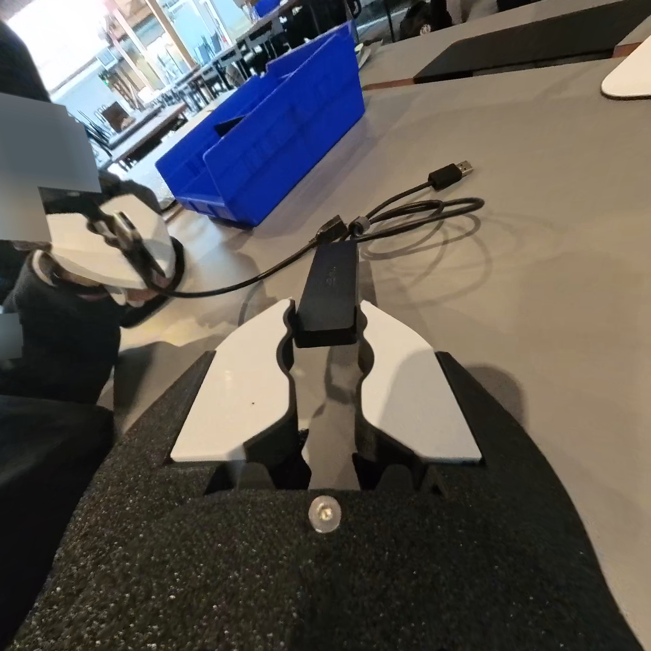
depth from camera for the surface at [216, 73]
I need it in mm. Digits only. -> 4449
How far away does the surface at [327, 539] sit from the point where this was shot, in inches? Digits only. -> 1.8
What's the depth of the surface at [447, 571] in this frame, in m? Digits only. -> 0.042
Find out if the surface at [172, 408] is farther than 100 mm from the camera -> No
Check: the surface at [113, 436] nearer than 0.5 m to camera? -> Yes
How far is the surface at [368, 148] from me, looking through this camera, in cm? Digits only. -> 36.4
